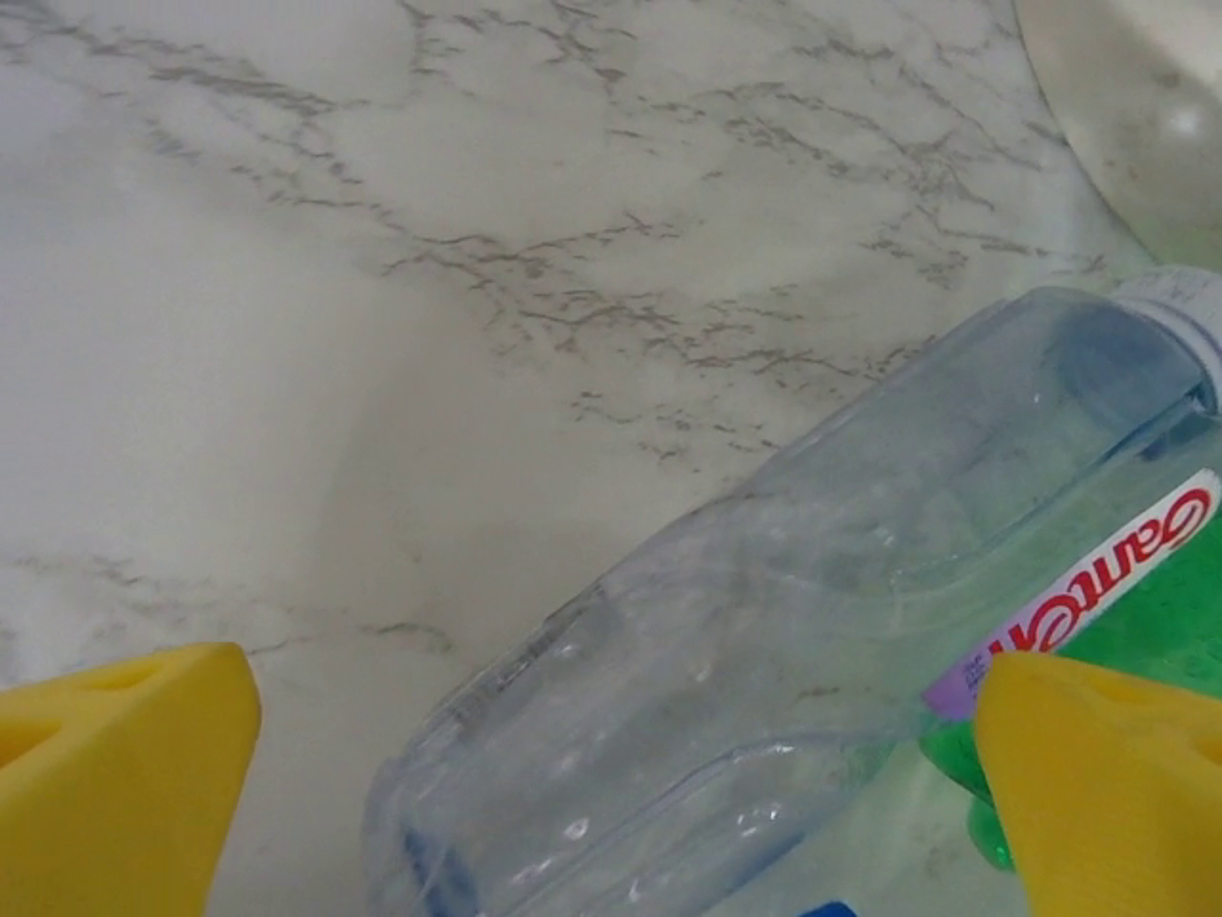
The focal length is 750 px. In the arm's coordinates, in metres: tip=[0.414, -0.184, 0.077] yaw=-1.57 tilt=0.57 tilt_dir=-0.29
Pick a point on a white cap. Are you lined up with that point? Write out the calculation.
White cap: at (1177, 297)
Where the gripper would land: (580, 630)
Gap right in the picture ≈ 0.111 m
Gap up in the picture ≈ 0.061 m
Picture right, in the arm's axes = (cos(yaw), sin(yaw)) = (cos(-1.57), sin(-1.57)) = (0.001, -1.000)
Picture up, in the arm's axes = (-sin(yaw), cos(yaw)) = (1.000, 0.001)
Move = gap right × picture right + gap up × picture up = 0.111 × (0.001, -1.000) + 0.061 × (1.000, 0.001) = (0.061, -0.111) m
Target = tip + move = (0.414, -0.184) + (0.061, -0.111) = (0.475, -0.295) m
Length of the move = √(0.061² + (-0.111)²) = 0.127 m
Lined up (within 0.02 m)? 0.127 ≥ 0.02, so no
